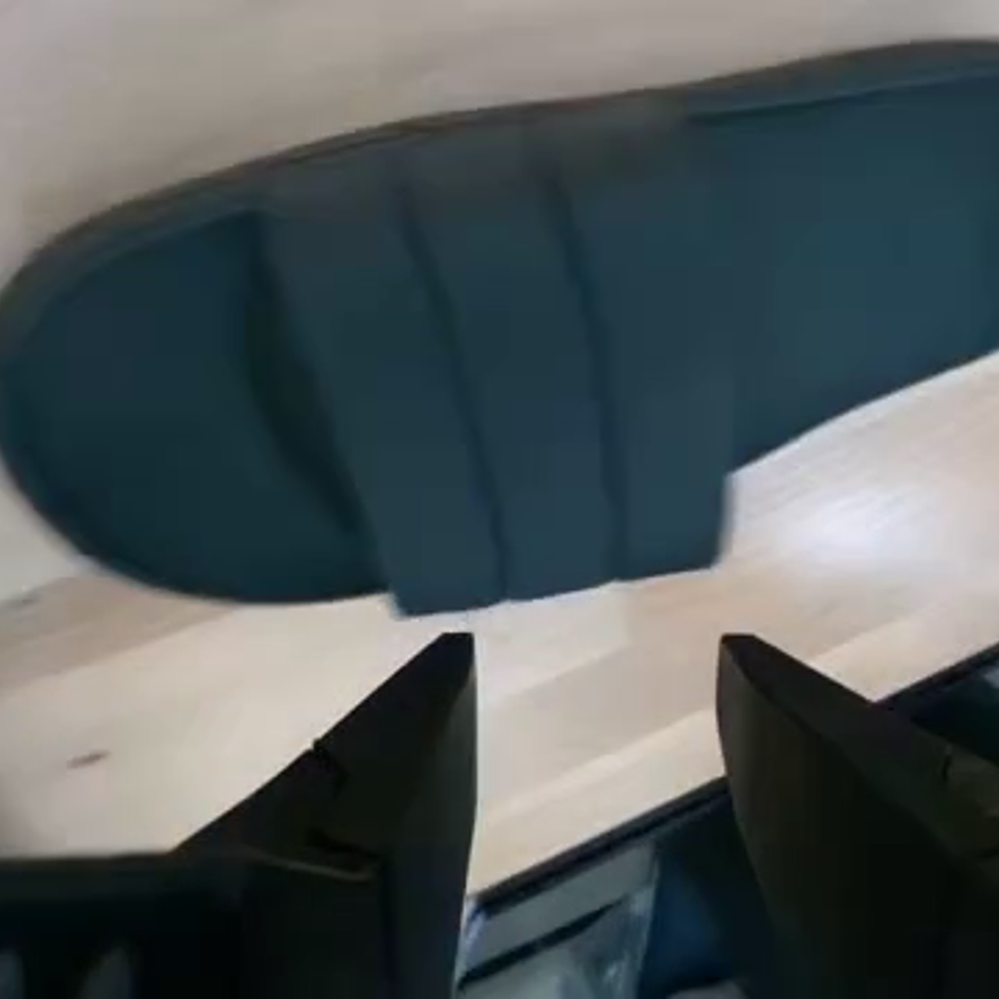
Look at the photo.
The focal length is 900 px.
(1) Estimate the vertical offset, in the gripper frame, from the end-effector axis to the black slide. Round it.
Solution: up by 3cm
